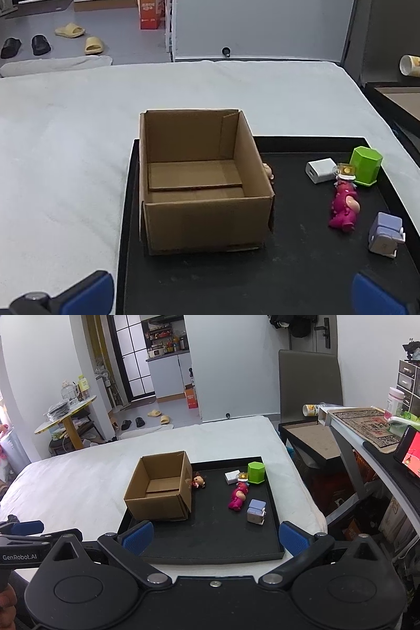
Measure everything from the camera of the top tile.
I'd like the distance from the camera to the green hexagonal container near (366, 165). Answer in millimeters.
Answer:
About 591 millimeters from the camera.
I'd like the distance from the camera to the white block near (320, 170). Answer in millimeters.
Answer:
About 608 millimeters from the camera.
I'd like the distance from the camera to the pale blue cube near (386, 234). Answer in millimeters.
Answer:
About 491 millimeters from the camera.
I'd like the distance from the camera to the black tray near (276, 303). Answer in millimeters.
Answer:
About 446 millimeters from the camera.
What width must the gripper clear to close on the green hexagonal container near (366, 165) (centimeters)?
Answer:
Somewhere near 5.2 centimeters.
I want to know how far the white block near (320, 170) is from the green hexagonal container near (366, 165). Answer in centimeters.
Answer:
Just about 7.6 centimeters.
